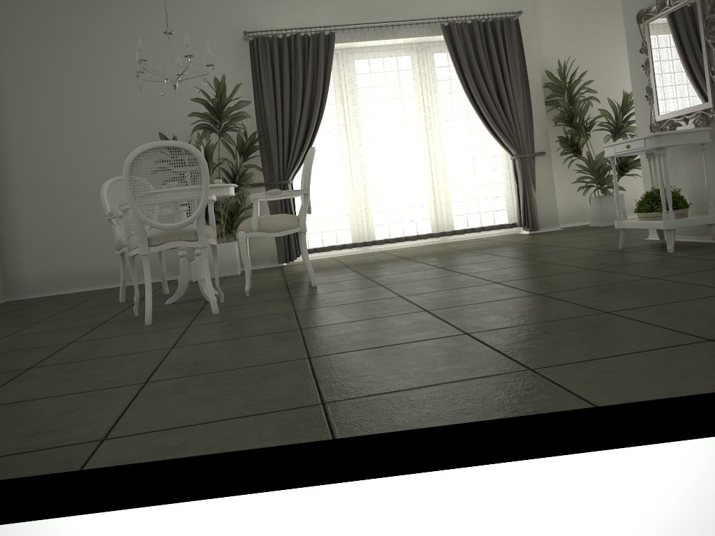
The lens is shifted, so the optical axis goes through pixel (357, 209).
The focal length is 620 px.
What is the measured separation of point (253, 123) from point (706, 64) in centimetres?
459

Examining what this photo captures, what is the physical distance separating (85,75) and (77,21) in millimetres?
600

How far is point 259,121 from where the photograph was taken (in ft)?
22.7

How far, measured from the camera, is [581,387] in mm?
1591

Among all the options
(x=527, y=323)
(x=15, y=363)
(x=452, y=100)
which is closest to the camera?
(x=527, y=323)

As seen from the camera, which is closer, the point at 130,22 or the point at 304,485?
the point at 304,485

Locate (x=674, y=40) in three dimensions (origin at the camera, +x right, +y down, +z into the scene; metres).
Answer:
(2.30, -1.23, 4.48)

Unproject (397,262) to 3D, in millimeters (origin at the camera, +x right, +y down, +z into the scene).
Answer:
(373, 492, 5721)

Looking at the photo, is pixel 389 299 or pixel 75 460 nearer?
pixel 75 460

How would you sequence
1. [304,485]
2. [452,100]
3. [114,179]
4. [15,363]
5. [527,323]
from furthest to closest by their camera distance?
1. [452,100]
2. [114,179]
3. [15,363]
4. [527,323]
5. [304,485]

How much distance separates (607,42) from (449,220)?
3.27 metres

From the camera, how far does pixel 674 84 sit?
4532 mm

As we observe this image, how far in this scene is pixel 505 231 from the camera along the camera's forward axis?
25.4 feet

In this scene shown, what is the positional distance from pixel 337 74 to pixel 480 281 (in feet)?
13.3

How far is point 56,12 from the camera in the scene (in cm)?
679

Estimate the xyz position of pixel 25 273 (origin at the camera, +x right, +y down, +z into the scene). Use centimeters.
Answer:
(-360, 69, 669)

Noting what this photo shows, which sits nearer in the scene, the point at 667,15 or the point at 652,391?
the point at 652,391

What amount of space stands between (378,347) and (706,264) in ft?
7.01

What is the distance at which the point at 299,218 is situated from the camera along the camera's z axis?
4670 mm

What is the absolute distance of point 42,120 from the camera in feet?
22.1

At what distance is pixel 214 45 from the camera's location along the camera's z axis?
703 centimetres

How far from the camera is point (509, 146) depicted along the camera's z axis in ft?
23.6

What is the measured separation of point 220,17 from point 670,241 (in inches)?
207
